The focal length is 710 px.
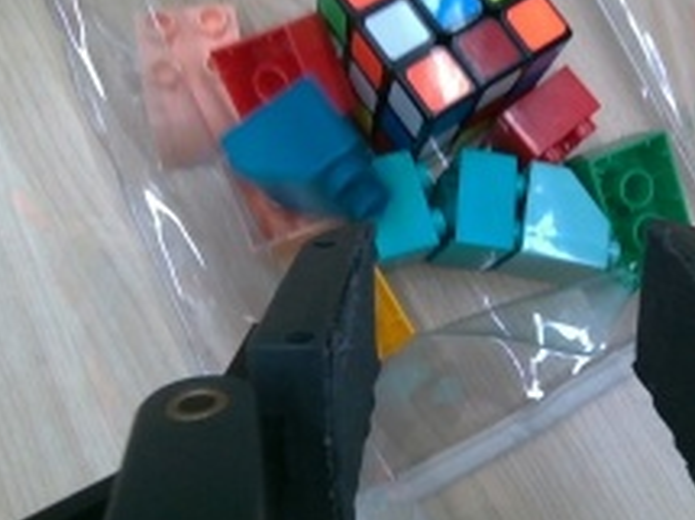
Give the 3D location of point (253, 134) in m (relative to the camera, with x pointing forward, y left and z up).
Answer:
(0.199, 0.025, 0.035)

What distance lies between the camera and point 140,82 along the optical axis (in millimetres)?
249

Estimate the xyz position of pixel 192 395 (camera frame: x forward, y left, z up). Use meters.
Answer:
(0.072, 0.015, -0.013)

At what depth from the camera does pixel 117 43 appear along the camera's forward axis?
0.822 feet

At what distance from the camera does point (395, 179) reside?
0.709 feet

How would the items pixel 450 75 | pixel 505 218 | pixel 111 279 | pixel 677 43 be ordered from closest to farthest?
1. pixel 450 75
2. pixel 505 218
3. pixel 111 279
4. pixel 677 43

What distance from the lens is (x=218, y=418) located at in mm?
68

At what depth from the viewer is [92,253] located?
238mm

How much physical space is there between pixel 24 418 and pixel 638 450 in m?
0.197

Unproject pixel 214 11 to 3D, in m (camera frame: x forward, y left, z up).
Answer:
(0.229, 0.042, 0.080)

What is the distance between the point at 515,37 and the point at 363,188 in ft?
0.207

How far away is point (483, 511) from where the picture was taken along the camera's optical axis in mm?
230

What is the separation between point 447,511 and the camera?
23.0 cm

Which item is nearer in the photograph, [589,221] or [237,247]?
[589,221]

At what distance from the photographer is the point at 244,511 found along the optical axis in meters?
0.056

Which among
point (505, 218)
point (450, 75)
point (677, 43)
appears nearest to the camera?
point (450, 75)

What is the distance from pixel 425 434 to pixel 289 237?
0.078 metres

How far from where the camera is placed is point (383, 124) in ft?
0.732

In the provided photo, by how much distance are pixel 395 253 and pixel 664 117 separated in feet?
0.429

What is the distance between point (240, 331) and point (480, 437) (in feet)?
0.279

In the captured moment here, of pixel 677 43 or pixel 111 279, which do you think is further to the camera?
pixel 677 43

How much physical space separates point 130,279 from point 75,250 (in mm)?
19

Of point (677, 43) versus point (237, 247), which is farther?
point (677, 43)
